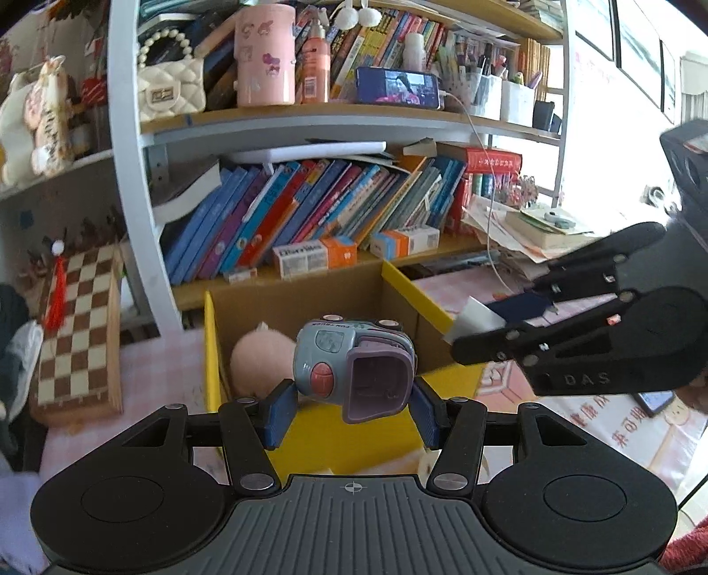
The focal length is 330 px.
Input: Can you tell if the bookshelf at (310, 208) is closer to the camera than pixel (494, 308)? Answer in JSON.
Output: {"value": false}
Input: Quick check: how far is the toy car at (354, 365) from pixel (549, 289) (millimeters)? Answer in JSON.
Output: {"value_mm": 126}
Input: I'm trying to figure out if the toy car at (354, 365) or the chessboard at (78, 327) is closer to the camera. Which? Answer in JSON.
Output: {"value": "toy car"}
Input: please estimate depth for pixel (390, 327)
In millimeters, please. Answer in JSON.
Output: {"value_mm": 157}
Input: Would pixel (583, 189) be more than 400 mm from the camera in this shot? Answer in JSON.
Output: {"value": true}
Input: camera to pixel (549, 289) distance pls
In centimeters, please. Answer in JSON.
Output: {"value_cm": 17.1}
